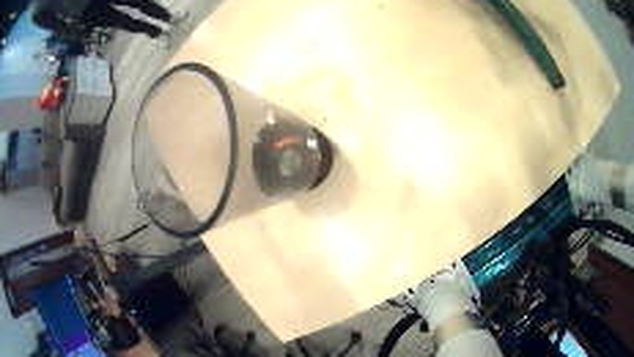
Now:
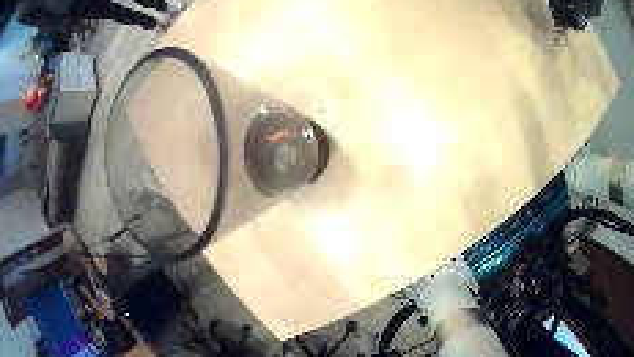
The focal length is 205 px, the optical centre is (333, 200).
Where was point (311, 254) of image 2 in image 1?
[315, 257]
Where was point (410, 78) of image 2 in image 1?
[410, 89]
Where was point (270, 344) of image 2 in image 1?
[273, 352]
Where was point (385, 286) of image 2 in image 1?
[385, 289]
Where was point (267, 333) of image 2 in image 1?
[270, 337]
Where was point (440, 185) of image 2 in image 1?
[440, 192]
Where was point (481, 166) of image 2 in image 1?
[481, 173]
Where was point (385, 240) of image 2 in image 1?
[386, 245]
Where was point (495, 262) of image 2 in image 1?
[496, 269]
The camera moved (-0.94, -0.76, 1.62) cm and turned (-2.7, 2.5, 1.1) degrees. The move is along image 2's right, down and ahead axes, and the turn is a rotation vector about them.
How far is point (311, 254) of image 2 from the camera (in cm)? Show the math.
Match in image 1: (315, 257)
Lens distortion: small
Without the rotation = (315, 257) rotated by (2.7, -2.5, -1.1) degrees = (307, 247)
Parallax in y = 247 - 254 = -7 px, too small to triangulate
Estimated depth ≈ 36.3 cm
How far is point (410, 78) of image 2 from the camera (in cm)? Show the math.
Match in image 1: (410, 89)
Lens distortion: too large to triangulate
Estimated depth ≈ 27.5 cm
